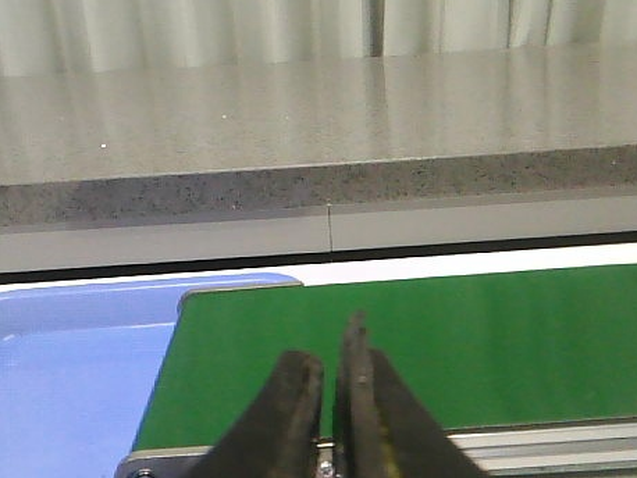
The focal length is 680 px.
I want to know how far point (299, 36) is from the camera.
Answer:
1.146 metres
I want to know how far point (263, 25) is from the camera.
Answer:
1.138 metres
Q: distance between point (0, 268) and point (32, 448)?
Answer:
0.275 metres
